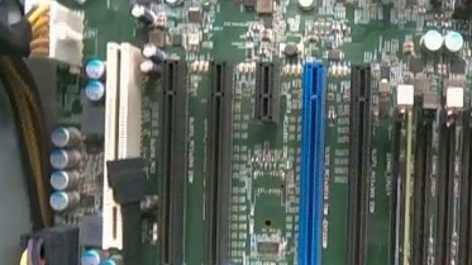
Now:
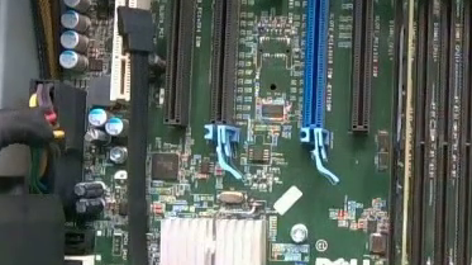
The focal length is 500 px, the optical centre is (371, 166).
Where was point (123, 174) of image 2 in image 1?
out of view
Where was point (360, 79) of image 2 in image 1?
[356, 219]
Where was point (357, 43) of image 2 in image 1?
[353, 183]
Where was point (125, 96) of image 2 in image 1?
[118, 244]
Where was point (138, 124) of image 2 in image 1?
out of view
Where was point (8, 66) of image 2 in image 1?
out of view
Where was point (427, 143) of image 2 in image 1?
out of view
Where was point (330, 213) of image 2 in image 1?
out of view
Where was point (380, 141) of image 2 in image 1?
out of view
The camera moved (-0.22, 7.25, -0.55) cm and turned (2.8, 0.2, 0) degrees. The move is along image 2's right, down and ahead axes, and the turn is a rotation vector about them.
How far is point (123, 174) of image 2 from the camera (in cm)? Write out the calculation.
Same point in image 1: out of view, so can't triangulate
Depth ≈ 22.5 cm
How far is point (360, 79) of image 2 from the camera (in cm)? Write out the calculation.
Same point in image 1: (356, 219)
Lens distortion: small
With the camera's turn undone = (356, 219) rotated by (-2.8, -0.2, 0) degrees = (354, 244)
Parallax in y = 244 − 79 = 165 px
Pixels from centre = 244 − 166 = 78 px
Depth = (focal length × move down − pixels from centre × move ahead) / parallax = (500 × 7.25 − 78 × (-0.55)) / 165 = (3625 − (-42.9)) / 165 = 3667.9 / 165 = 22.2 cm
